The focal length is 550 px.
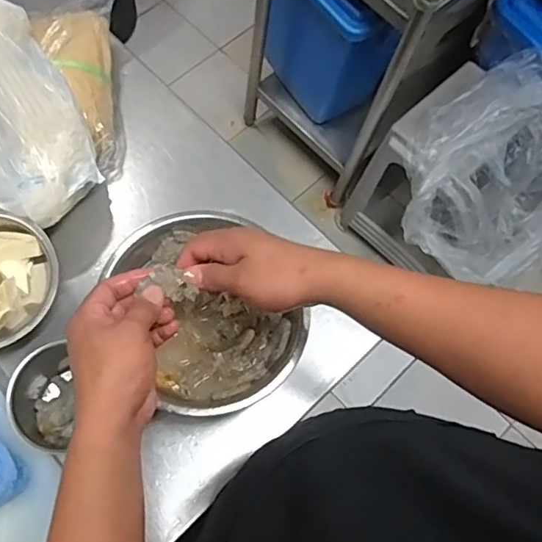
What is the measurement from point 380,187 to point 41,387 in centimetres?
134.8

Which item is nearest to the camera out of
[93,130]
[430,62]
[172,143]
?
[93,130]

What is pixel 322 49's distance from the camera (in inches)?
56.58

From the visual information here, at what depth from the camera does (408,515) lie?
0.886 feet

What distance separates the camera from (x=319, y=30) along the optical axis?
1384mm

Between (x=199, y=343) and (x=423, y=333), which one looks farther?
(x=199, y=343)

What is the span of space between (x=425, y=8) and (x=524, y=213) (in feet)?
2.077

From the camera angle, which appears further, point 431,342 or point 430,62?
point 430,62

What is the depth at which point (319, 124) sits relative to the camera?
166.8 centimetres

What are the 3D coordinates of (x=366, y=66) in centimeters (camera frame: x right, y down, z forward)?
(23.8, -51.1, 140.7)

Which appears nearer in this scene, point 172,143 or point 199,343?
point 199,343

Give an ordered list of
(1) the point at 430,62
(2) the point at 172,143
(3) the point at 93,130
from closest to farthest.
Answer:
(3) the point at 93,130 < (2) the point at 172,143 < (1) the point at 430,62

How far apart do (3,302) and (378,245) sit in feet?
3.905

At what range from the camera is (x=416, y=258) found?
5.071ft

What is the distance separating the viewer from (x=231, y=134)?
186.0cm

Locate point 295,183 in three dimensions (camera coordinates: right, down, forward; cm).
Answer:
(7.9, -28.5, 182.1)

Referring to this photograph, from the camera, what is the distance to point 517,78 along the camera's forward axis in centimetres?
134.5

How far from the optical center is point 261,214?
764 mm

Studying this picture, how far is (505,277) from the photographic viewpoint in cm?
139.1

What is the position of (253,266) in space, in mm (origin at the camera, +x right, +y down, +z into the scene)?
(-15, -3, 472)

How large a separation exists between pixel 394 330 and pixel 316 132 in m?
1.272

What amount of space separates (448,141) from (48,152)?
3.141 ft

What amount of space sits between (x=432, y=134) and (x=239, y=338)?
905 mm
